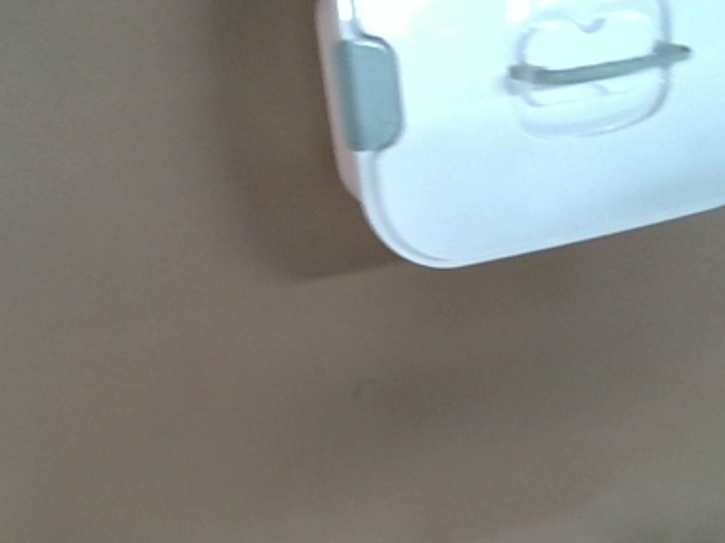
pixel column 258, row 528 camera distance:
652mm
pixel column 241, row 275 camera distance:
599mm
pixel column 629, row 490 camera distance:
782mm
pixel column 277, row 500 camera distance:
652mm
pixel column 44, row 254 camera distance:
547mm
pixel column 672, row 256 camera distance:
733mm
